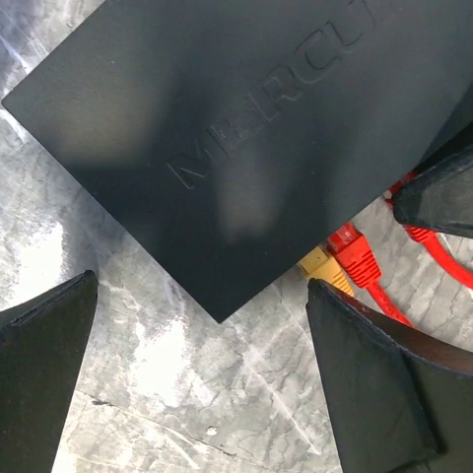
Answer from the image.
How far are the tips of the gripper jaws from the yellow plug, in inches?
about 1.8 inches

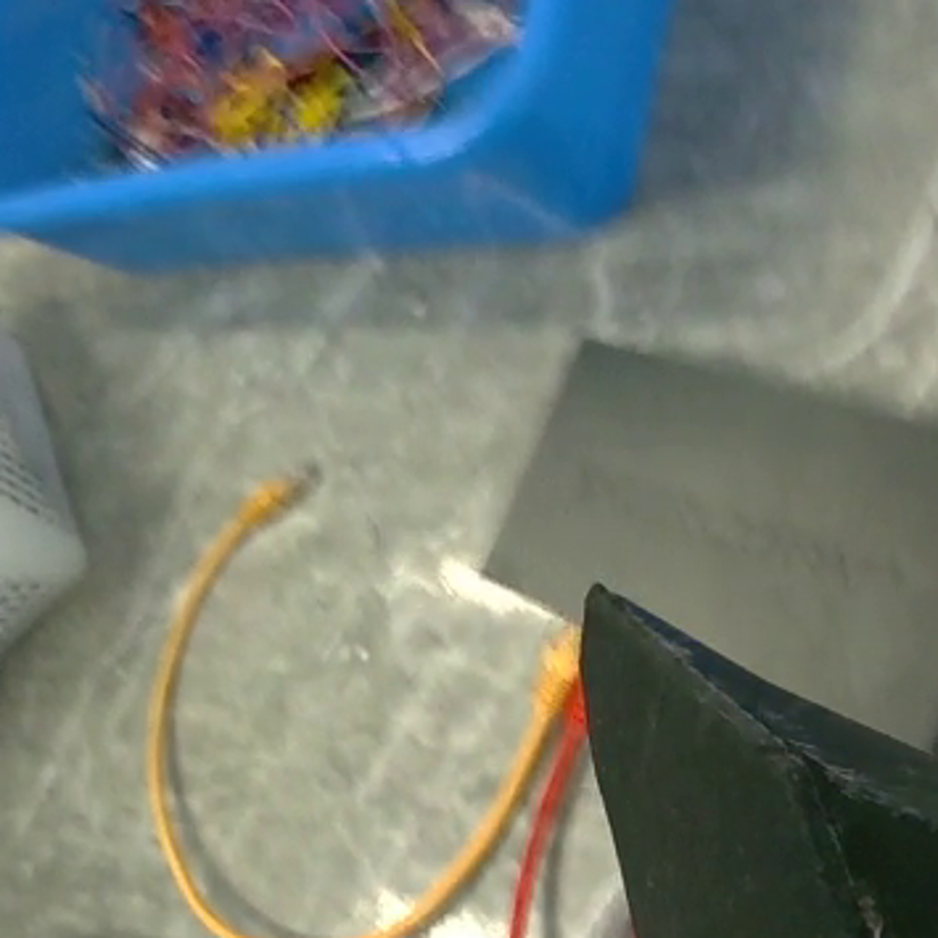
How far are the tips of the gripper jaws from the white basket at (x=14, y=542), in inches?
about 15.8 inches

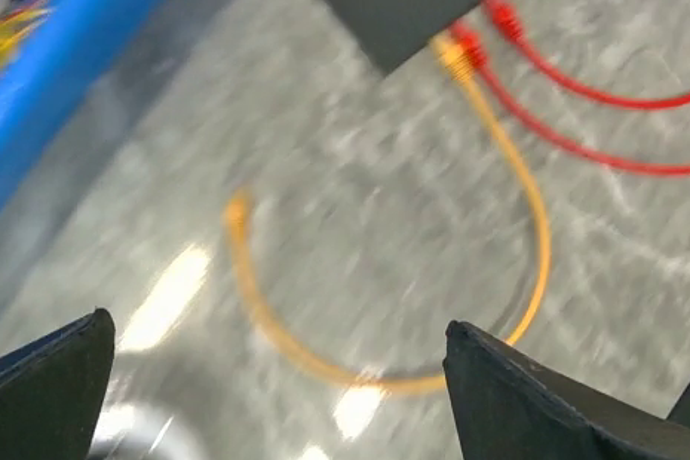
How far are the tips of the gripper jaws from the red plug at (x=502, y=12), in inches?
about 12.4 inches

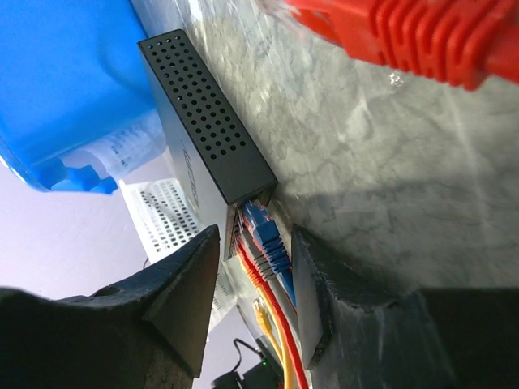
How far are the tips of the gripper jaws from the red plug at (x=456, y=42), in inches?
about 4.6 inches

